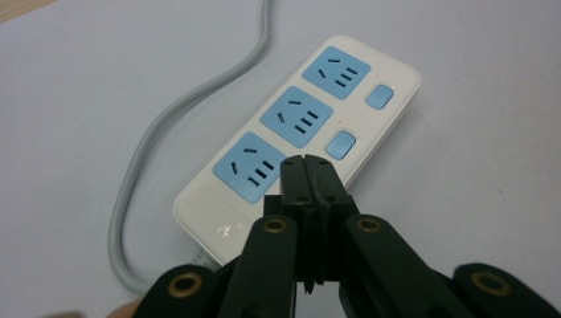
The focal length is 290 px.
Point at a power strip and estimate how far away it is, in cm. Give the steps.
Pixel: (397, 73)
Edge pixels: (205, 251), (389, 57)
Apparent size = sqrt((389 - 205)^2 + (251 - 57)^2) = 267 px
True size ≈ 16.5 cm
Distance from the camera = focal length * true size / apparent size = 290 * 16.5 / 267 = 17.9 cm
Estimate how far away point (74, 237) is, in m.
0.188
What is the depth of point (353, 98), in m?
0.178
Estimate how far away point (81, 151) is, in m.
0.216
